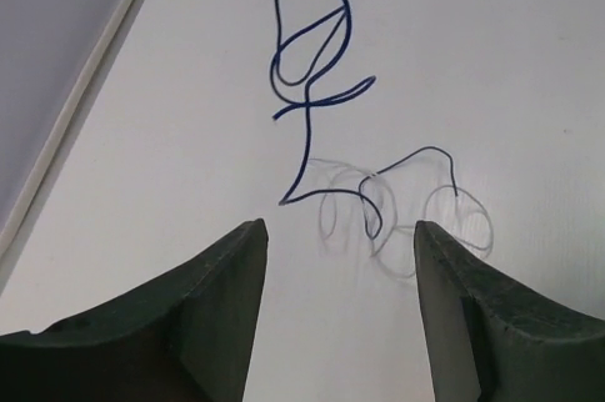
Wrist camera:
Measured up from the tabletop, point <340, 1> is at 0 mm.
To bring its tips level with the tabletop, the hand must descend 213 mm.
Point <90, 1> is 27 mm above the tabletop.
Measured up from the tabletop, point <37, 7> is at 72 mm.
